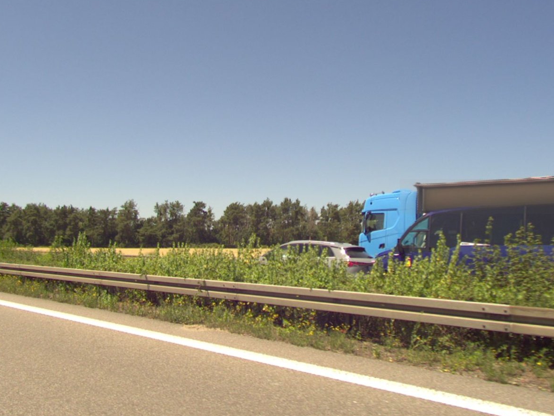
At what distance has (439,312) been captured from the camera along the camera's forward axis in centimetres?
580

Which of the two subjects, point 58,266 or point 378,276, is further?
point 58,266

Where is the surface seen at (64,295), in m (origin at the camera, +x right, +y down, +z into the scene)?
(-5.24, 2.10, 11.10)

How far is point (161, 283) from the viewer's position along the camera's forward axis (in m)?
8.74

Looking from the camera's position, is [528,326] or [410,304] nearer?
[528,326]

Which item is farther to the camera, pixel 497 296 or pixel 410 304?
pixel 410 304

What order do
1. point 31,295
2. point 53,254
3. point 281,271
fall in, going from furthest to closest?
point 53,254 > point 31,295 > point 281,271

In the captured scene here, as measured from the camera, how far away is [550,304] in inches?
207

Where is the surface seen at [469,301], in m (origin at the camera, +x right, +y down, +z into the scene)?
(2.20, 1.05, 5.60)

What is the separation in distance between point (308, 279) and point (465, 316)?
2.59 m

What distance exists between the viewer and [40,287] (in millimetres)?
11376

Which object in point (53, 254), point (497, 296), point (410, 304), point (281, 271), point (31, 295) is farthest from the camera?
point (53, 254)

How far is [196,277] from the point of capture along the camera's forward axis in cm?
844

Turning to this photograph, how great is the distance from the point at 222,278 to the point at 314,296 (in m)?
2.24

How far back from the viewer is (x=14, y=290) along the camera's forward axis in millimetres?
11426

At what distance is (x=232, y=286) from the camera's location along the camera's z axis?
7.70 meters

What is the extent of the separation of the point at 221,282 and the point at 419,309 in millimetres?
3246

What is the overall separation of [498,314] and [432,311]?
70cm

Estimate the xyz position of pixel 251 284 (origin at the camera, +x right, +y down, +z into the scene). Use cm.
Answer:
(-46, 127, 807)

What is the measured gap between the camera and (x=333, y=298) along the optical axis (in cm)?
660

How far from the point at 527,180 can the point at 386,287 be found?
12294mm

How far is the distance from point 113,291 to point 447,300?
7.86 metres

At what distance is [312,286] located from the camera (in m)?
7.50
